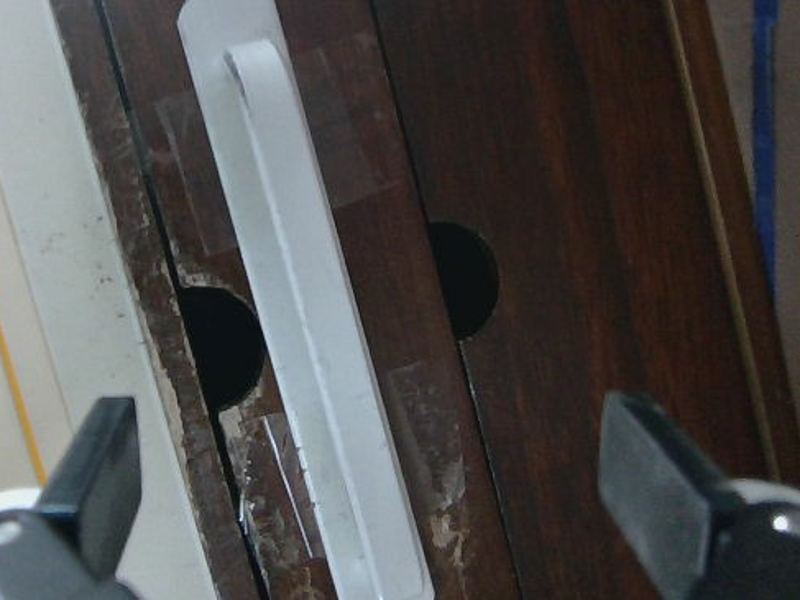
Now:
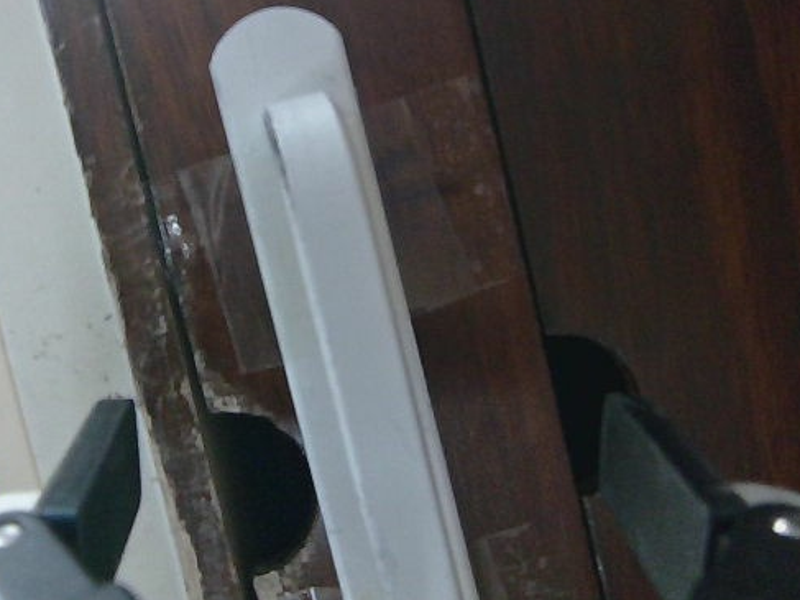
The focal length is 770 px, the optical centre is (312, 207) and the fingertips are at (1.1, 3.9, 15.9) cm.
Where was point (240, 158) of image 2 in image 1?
[202, 92]
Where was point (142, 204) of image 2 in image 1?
[126, 128]
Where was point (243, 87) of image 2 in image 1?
[203, 39]
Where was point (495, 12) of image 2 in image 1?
out of view
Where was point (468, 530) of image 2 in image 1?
[378, 368]
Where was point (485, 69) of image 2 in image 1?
[379, 27]
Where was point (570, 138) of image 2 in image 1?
[441, 78]
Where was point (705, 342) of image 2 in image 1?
[540, 225]
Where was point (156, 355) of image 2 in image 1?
[141, 244]
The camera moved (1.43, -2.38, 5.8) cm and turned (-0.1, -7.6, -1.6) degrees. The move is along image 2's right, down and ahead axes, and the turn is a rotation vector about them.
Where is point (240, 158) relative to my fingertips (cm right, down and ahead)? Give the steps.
In image 1: (202, 92)
Lens distortion: small
Corrected for the turn = (202, 92) rotated by (0.1, 7.6, 1.6) degrees = (308, 90)
Shift in x = 308 − 240 = 68 px
Pixels from centre = 308 − 312 = -4 px
Depth = (focal length × move right − pixels from centre × move ahead) ÷ shift = (770 × 1.43 − (-4) × 5.8) ÷ 68 = (1101.1 − (-23.2)) ÷ 68 = 1124.3 ÷ 68 = 16.5 cm
Right of the camera = (x − centre x) × depth ÷ focal length = (240 − 312) × 16.5 ÷ 770 = -1.5 cm
Down from the camera = (y − centre y) × depth ÷ focal length = (158 − 207) × 16.5 ÷ 770 = -1.1 cm
Offset = (right, down, depth) − fingertips = (-1.5, -1.1, 16.5) − (1.1, 3.9, 15.9) = (-2.6, -5.0, 0.6) cm
Is that point where the fingertips would close? no
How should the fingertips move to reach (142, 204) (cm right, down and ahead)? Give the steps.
In image 1: (126, 128)
Lens distortion: small
Corrected for the turn = (126, 128) rotated by (0.1, 7.6, 1.6) degrees = (234, 125)
Shift in x = 234 − 142 = 92 px
Pixels from centre = 234 − 312 = -78 px
Depth = (focal length × move right − pixels from centre × move ahead) ÷ shift = (770 × 1.43 − (-78) × 5.8) ÷ 92 = (1101.1 − (-452.4)) ÷ 92 = 1553.5 ÷ 92 = 16.9 cm
Right of the camera = (x − centre x) × depth ÷ focal length = (142 − 312) × 16.9 ÷ 770 = -3.7 cm
Down from the camera = (y − centre y) × depth ÷ focal length = (204 − 207) × 16.9 ÷ 770 = -0.1 cm
Offset = (right, down, depth) − fingertips = (-3.7, -0.1, 16.9) − (1.1, 3.9, 15.9) = (-4.8, -4.0, 1.0) cm
Is that point where the fingertips would close? no
